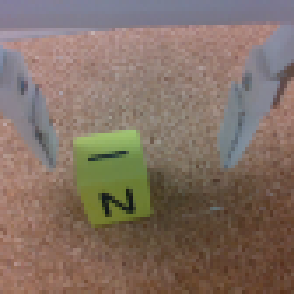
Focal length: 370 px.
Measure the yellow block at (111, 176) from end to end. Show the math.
Physical size ≈ 4.4 cm
Edge pixels: (105, 136), (119, 219)
Size in the image = √((119 − 105)² + (219 − 136)²) = 84 px
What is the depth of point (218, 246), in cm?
18.5
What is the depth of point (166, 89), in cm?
27.4
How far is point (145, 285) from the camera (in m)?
0.17
